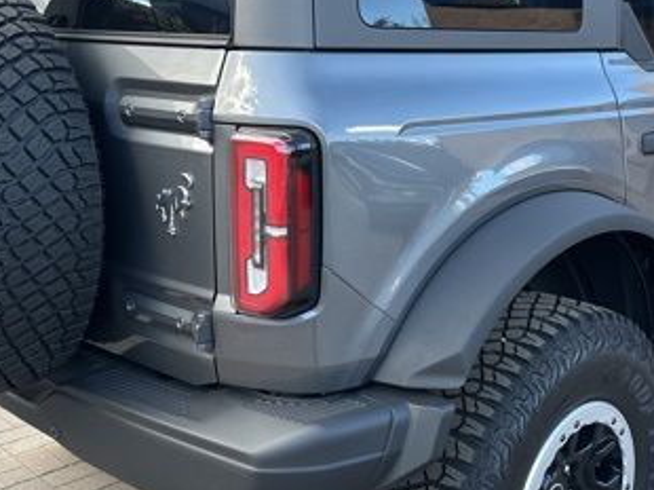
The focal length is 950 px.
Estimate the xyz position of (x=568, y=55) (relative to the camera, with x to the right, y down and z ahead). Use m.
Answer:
(0.63, -0.49, 2.45)

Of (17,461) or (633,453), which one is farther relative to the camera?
(17,461)

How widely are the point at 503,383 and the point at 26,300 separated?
1.05 meters

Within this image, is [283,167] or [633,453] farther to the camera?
[633,453]

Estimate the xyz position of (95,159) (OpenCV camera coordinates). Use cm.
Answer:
(-49, -18, 207)

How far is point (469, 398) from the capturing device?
2158 mm

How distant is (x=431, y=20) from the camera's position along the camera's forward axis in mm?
2137

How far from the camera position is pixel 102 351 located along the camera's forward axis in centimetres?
236

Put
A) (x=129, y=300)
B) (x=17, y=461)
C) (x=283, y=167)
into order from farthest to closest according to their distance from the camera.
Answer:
1. (x=17, y=461)
2. (x=129, y=300)
3. (x=283, y=167)

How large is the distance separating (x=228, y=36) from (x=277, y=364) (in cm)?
67

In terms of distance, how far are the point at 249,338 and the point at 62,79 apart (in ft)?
2.25

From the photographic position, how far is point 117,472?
2.18m

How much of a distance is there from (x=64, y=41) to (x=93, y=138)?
0.37 meters

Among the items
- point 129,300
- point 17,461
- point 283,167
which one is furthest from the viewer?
point 17,461

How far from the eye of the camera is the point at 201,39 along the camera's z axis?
201cm

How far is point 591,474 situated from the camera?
2.45 metres

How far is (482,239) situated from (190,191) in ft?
2.13

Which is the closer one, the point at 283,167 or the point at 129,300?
the point at 283,167

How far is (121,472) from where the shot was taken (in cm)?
217

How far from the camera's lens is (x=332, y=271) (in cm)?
192

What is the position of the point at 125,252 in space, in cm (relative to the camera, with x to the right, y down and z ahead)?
(-46, 2, 221)

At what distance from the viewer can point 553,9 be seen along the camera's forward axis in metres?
2.44

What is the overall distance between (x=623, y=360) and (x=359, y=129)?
0.99 meters
